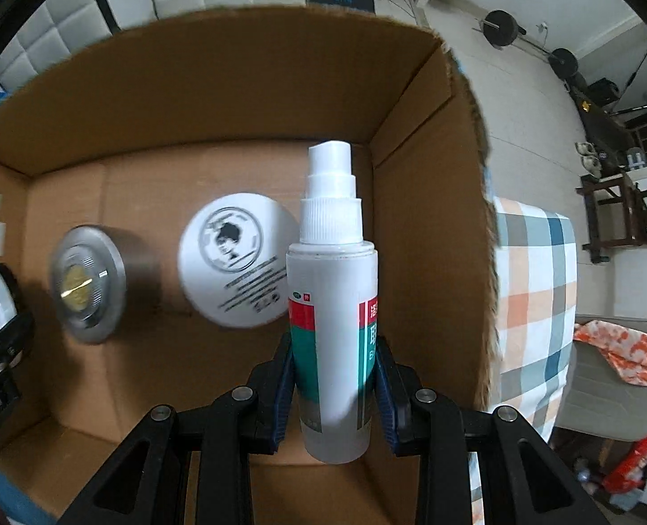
Question: Seen from the camera, which is farther off, the checked cover or point (x=123, y=340)? Reply in plain English.
Answer: Of the checked cover and point (x=123, y=340), the one farther from the camera is the checked cover.

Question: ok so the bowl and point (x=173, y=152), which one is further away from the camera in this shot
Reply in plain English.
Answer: I can't spot any bowl.

